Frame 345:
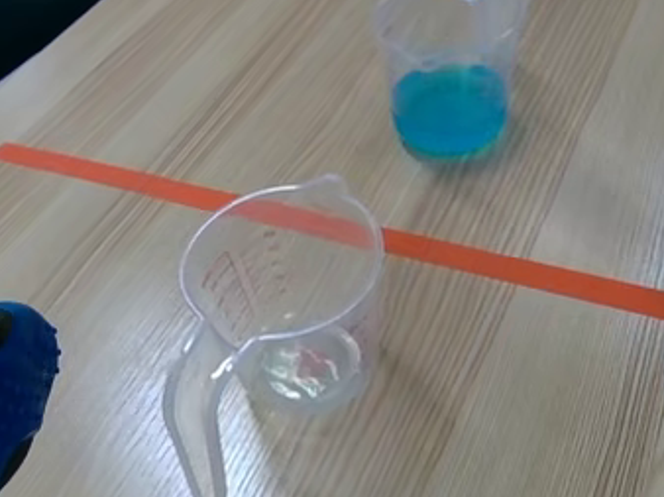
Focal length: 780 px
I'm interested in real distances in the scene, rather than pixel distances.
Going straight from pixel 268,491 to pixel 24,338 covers 282 mm.
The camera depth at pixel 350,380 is 392 mm.
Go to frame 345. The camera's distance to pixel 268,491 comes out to 363 mm.
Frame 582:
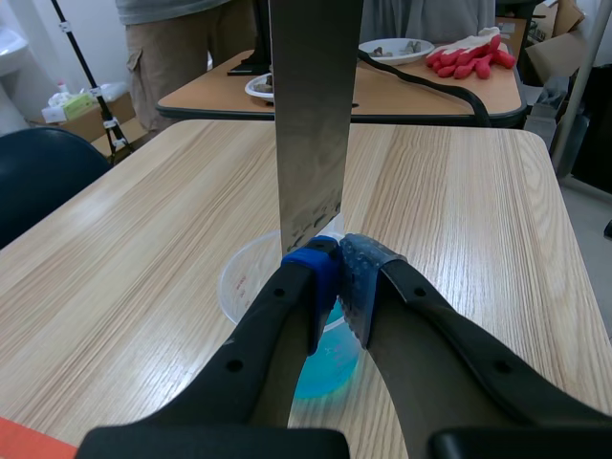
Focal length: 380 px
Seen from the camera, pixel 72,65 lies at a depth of 1881 mm.
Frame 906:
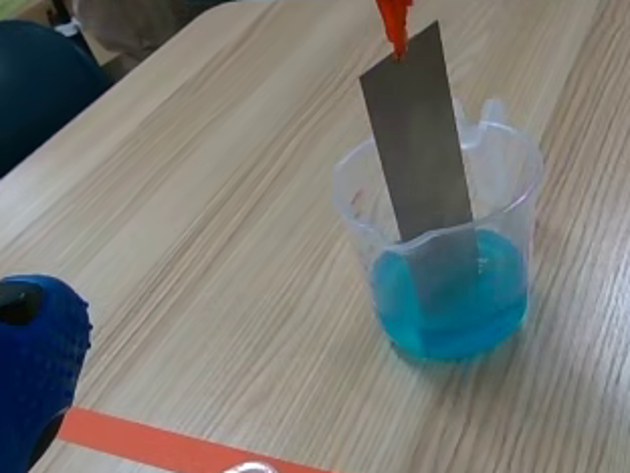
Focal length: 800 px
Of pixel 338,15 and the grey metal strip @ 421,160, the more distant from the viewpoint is pixel 338,15.
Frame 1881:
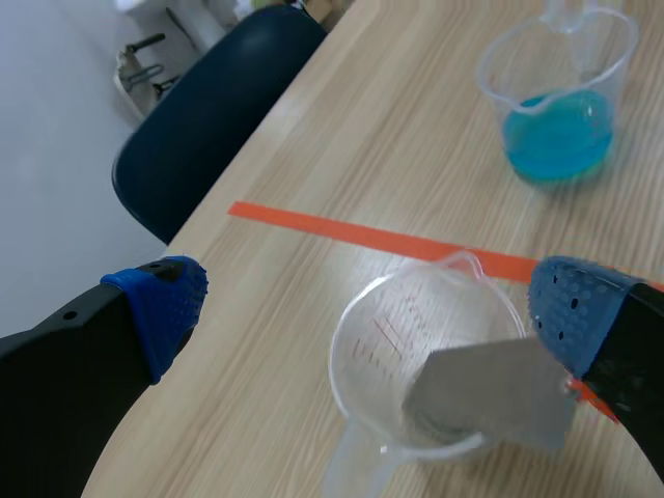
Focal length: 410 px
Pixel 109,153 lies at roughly 1547 mm from the camera.
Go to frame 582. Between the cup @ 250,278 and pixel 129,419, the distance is 130 mm.
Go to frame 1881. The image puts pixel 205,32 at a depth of 2147 mm.
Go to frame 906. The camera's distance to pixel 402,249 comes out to 332 mm.
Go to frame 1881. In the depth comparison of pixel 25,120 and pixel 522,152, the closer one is pixel 522,152.
